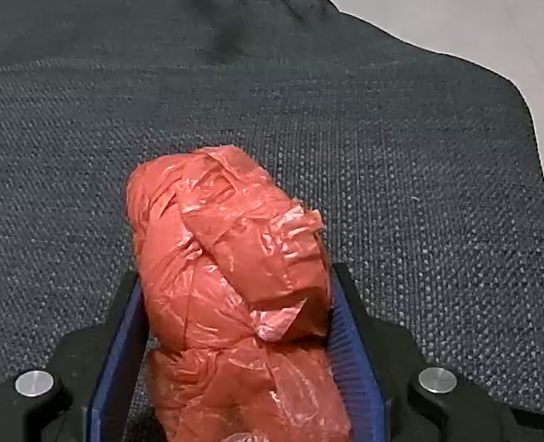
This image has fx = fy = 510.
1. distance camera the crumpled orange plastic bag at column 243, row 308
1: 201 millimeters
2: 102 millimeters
2
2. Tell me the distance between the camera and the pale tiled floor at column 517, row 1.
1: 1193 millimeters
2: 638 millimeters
1
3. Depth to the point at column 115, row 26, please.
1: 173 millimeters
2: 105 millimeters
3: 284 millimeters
3
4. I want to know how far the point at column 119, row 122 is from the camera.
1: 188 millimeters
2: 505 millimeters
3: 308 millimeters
1
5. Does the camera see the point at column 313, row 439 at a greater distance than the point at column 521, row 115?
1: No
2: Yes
1
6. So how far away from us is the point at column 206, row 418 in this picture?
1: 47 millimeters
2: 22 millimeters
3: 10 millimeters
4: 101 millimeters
4
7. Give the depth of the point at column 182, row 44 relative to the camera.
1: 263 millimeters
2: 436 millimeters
1
